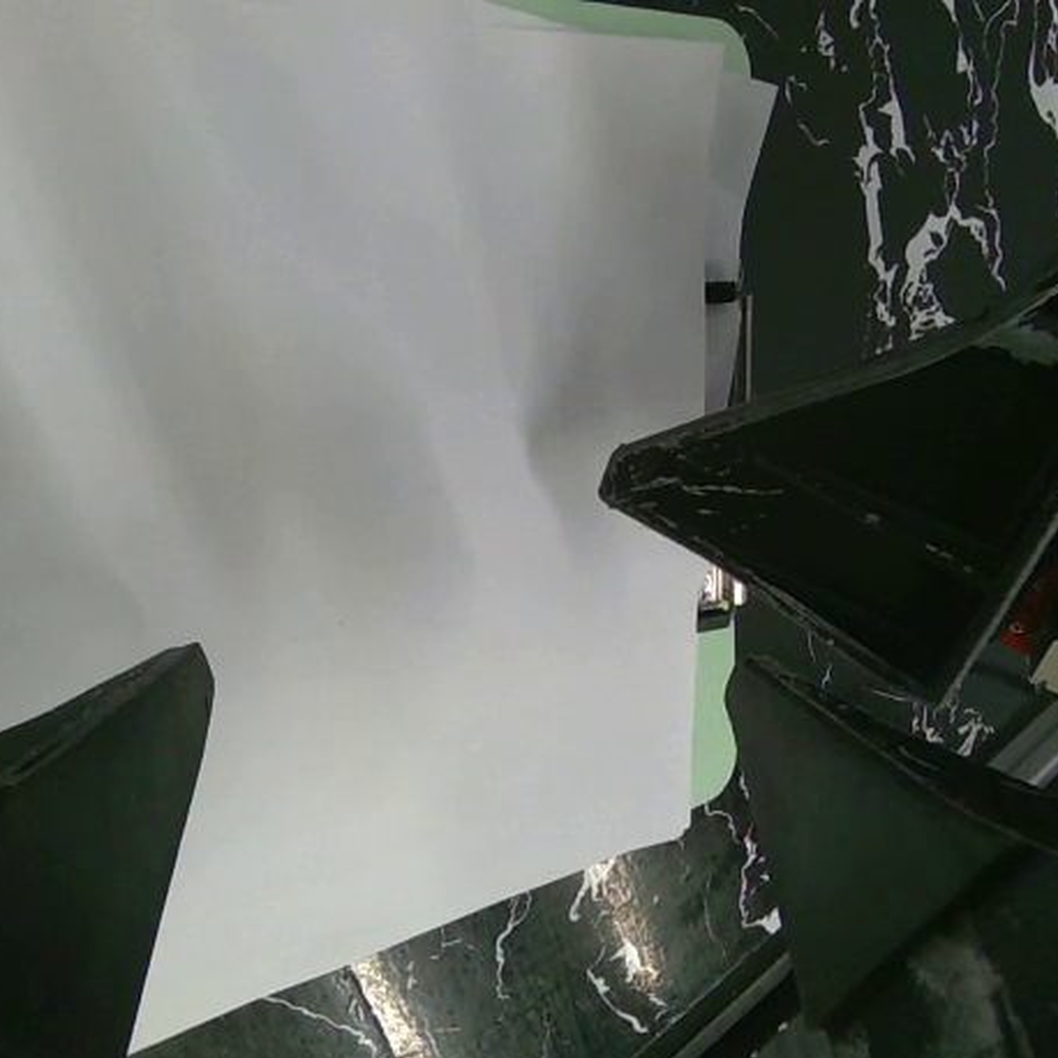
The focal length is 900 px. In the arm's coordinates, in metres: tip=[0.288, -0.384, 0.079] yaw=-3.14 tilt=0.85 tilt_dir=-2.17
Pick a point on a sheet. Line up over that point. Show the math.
Sheet: at (234, 329)
Going straight down, the gripper lands at: (325, 600)
Error right in the picture ≈ -0.019 m
Error up in the picture ≈ 0.058 m
Picture right, in the arm's axes = (cos(yaw), sin(yaw)) = (cos(-3.14), sin(-3.14)) = (-1.000, -0.002)
Picture up, in the arm's axes = (-sin(yaw), cos(yaw)) = (0.002, -1.000)
Move = error right × picture right + error up × picture up = -0.019 × (-1.000, -0.002) + 0.058 × (0.002, -1.000) = (0.019, -0.058) m
Goal = tip + move = (0.288, -0.384) + (0.019, -0.058) = (0.307, -0.442) m
Length of the move = √(0.019² + (-0.058)²) = 0.061 m
Lined up before the move (within 0.02 m)? 0.061 ≥ 0.02, so no
